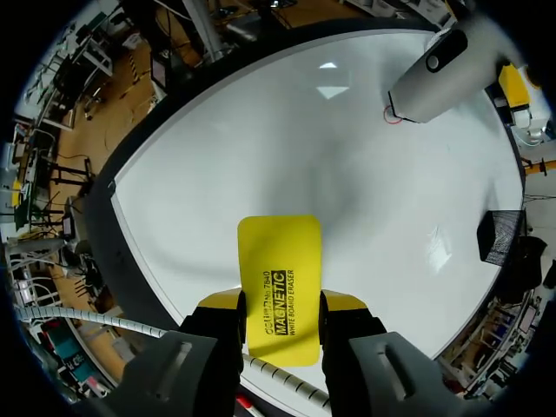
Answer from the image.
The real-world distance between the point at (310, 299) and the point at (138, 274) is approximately 23 cm.
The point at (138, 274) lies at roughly 18 cm from the camera.
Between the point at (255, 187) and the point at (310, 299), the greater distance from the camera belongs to the point at (255, 187).
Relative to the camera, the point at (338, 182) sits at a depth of 18 cm.
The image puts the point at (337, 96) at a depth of 18 cm.
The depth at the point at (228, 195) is 18 cm.
